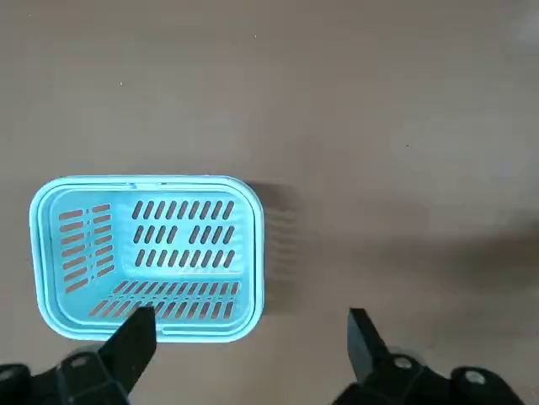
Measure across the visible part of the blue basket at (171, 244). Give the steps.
Real size: about 32.0 cm
Edge pixels: (34, 259), (262, 259)
Apparent size = 262 - 34 = 228 px
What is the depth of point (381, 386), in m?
0.085
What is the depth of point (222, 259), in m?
0.629
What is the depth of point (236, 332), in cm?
45.9
